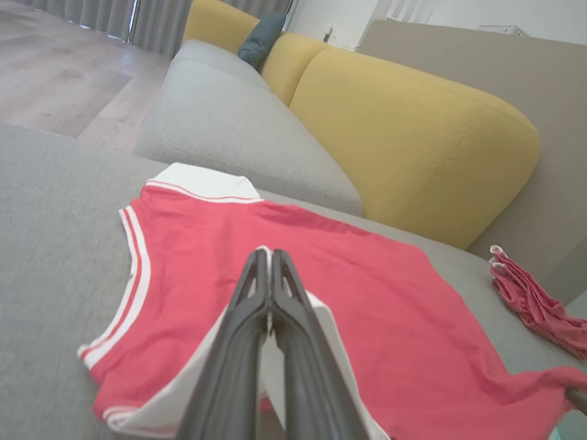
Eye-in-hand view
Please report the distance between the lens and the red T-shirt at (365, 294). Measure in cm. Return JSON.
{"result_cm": 33.4}

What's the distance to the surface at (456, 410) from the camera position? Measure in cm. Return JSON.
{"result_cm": 25.1}

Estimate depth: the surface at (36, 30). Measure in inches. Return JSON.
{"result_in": 79.0}

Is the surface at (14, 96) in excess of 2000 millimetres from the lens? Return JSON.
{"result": false}

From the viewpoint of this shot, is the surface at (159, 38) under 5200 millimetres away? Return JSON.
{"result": true}

